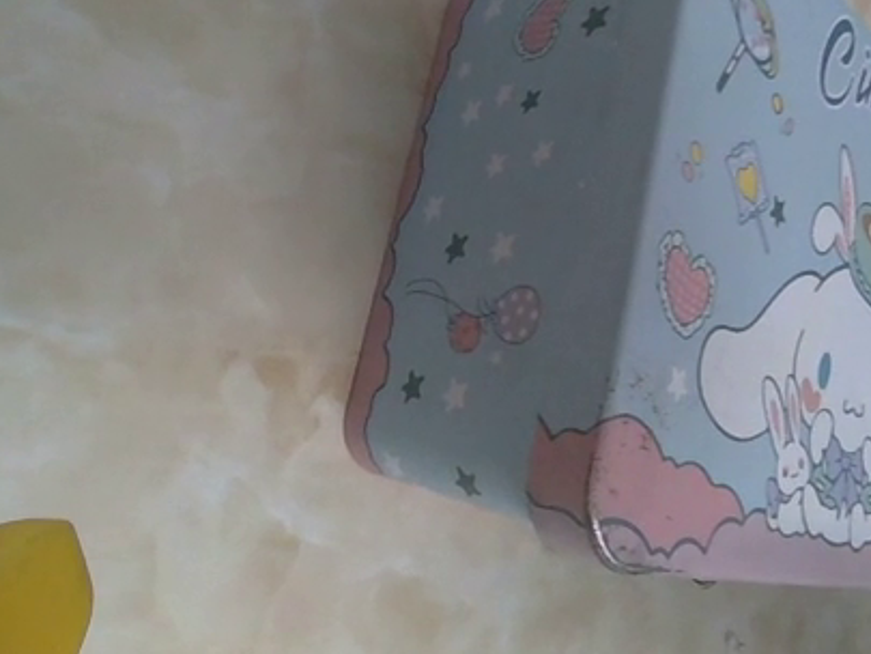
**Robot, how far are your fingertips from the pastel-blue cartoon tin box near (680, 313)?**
around 7 cm

